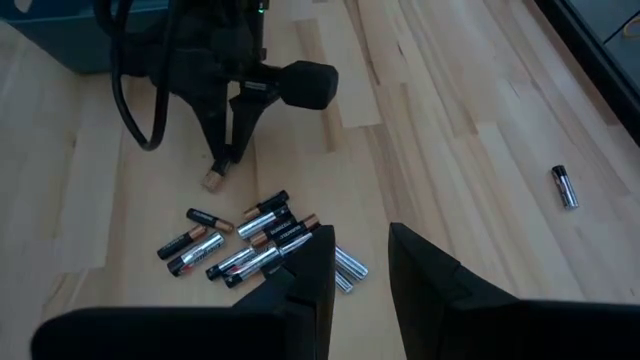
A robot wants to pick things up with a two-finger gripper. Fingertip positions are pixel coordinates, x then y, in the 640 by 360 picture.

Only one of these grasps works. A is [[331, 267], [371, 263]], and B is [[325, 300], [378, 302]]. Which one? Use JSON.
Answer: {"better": "A", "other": "misses"}

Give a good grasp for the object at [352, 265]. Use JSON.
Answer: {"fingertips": [[327, 272], [378, 272]]}

